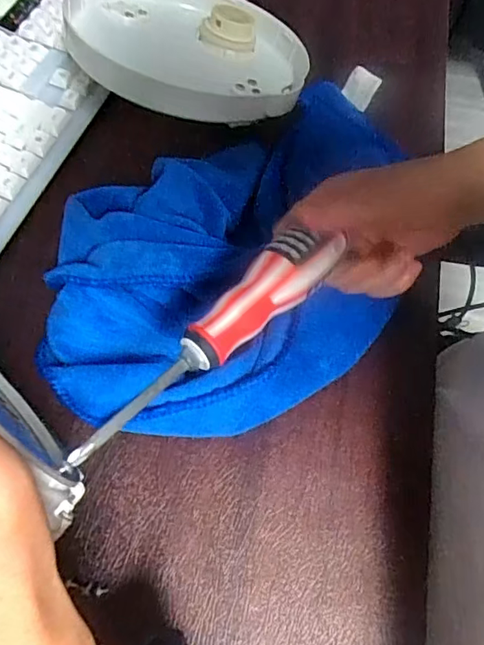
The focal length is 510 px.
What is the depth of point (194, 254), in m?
0.34
